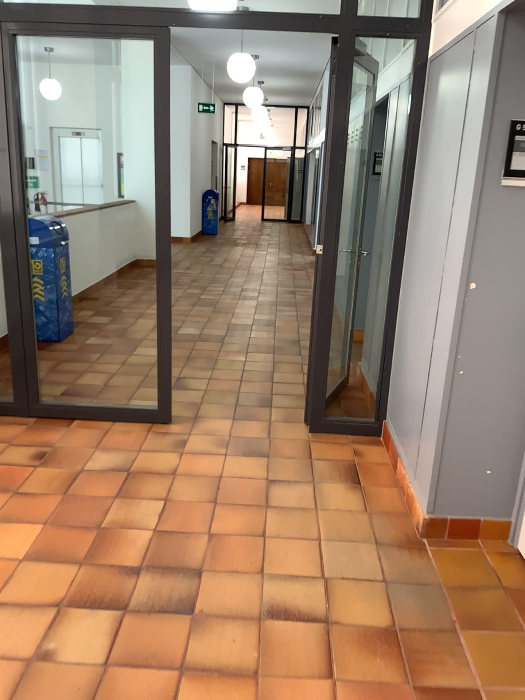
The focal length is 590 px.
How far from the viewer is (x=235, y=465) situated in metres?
3.26

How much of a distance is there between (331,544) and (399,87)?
2.41 meters

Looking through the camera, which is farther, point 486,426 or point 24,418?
point 24,418

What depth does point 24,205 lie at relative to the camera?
3514 millimetres

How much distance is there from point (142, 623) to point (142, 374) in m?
2.56

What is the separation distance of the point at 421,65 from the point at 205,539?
255 cm

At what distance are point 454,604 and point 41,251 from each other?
396 cm

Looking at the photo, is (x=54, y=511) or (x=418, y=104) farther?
(x=418, y=104)

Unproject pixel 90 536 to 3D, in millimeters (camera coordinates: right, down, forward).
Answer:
(-748, 846, 2562)

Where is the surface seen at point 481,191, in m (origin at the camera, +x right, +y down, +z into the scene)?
(0.86, -0.59, 2.28)

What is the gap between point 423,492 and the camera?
2.69 m

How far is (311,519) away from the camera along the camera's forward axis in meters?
2.77

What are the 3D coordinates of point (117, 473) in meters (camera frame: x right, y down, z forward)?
(-0.76, 0.69, 3.11)

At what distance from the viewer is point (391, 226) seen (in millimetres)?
3502

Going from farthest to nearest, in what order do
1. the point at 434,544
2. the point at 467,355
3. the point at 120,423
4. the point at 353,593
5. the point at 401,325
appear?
the point at 120,423, the point at 401,325, the point at 434,544, the point at 467,355, the point at 353,593

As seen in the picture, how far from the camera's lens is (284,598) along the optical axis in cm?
225

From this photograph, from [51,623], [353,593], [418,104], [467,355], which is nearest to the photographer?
[51,623]

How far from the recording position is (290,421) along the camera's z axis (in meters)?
3.90

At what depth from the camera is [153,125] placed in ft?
13.9

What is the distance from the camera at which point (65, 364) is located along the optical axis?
15.3ft

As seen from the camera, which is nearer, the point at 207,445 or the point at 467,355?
the point at 467,355

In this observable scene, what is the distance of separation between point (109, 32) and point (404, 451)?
2.77 meters

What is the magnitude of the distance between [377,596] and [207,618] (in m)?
0.66
